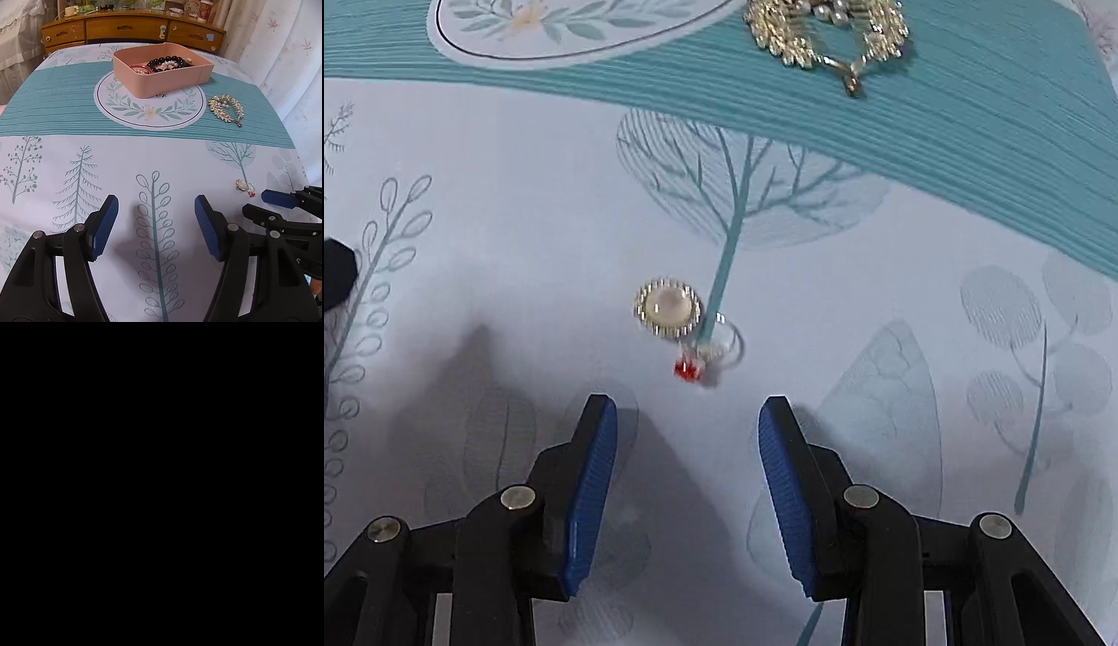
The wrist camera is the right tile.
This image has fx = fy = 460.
[request] What's the depth of pixel column 494, row 112 in this frame?
1: 159 millimeters 2: 98 millimeters 3: 61 millimeters 4: 37 millimeters
[reply] 1: 159 millimeters
[request] Tell me the distance between the camera and the red bead at pixel column 687, row 369.
1: 360 millimeters 2: 217 millimeters 3: 131 millimeters 4: 79 millimeters
[reply] 3: 131 millimeters
[request] Guess how far pixel column 802, row 67 is from the lens.
1: 167 millimeters 2: 86 millimeters
[reply] 1: 167 millimeters
